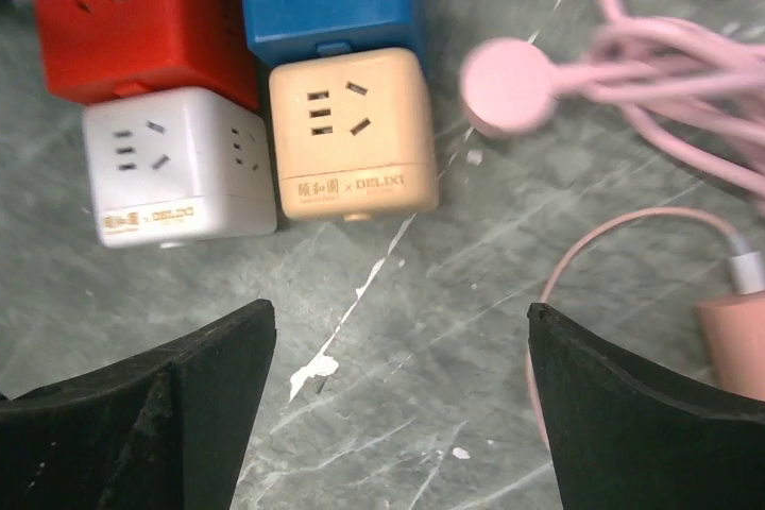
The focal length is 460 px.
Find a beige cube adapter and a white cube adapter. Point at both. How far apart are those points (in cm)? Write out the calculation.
Beige cube adapter: at (351, 105), depth ≈ 16.5 cm
White cube adapter: at (182, 190), depth ≈ 17.3 cm
Difference across the image ≈ 7.1 cm
Depth difference = 17.3 - 16.5 = 0.8 cm
Total distance = √(difference across the image² + depth difference²) = √(7.1² + 0.8²) = 7.1 cm
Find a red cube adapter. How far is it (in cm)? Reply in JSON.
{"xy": [125, 47], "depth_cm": 16.4}
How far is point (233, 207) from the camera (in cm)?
18.3
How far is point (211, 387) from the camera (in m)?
0.104
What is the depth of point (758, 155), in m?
0.187
